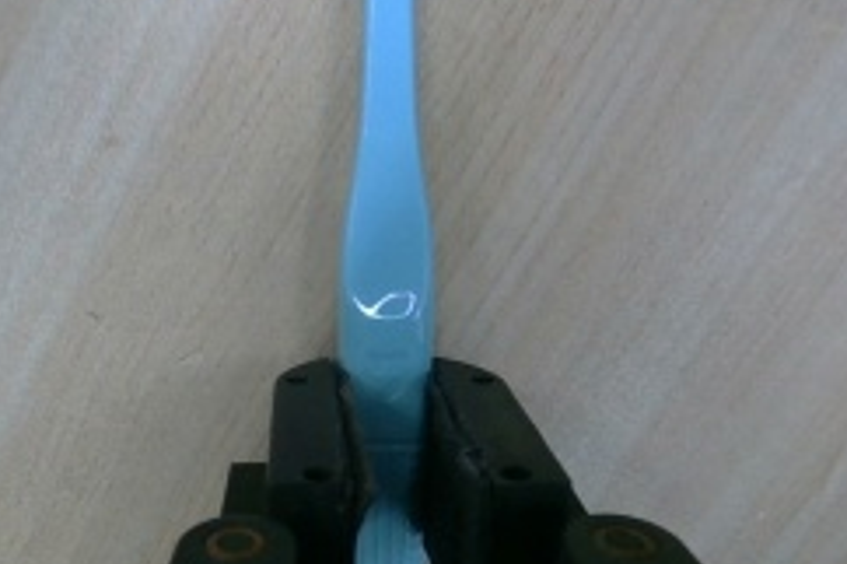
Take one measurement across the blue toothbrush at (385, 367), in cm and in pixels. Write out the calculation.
Physical span ≈ 1.0 cm
Edge pixels: (340, 367), (428, 368)
Span in pixels = √((428 − 340)² + (368 − 367)²) = 88 px
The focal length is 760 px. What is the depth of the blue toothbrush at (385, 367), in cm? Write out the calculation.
Distance from the camera = focal length × physical span / span in pixels = 760 × 1.0 / 88 = 8.6 cm
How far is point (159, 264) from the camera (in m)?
0.10
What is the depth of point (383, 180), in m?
0.09
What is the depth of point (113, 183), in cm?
10.2
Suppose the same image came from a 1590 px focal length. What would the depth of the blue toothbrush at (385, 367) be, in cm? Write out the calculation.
Distance from the camera = focal length × physical span / span in pixels = 1590 × 1.0 / 88 = 18.1 cm
